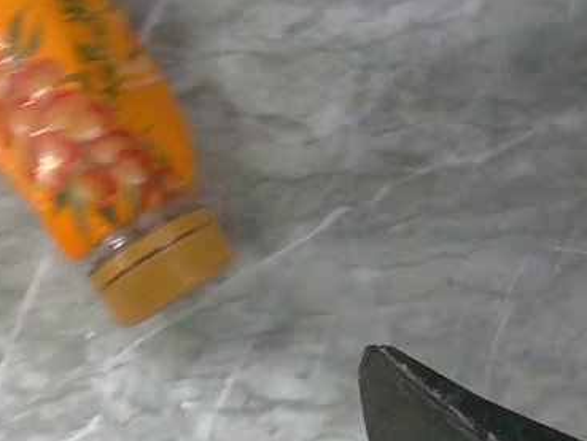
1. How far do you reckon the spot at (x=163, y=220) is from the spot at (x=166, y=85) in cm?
7 cm.
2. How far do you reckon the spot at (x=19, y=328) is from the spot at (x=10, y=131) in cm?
8 cm.
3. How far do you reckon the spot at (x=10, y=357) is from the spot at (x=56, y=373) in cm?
2 cm.
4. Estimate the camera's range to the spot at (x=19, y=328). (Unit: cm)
22 cm.
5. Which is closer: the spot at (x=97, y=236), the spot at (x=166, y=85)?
The spot at (x=97, y=236).
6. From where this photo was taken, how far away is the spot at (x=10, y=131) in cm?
17 cm.
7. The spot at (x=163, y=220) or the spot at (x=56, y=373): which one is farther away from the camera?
The spot at (x=56, y=373).
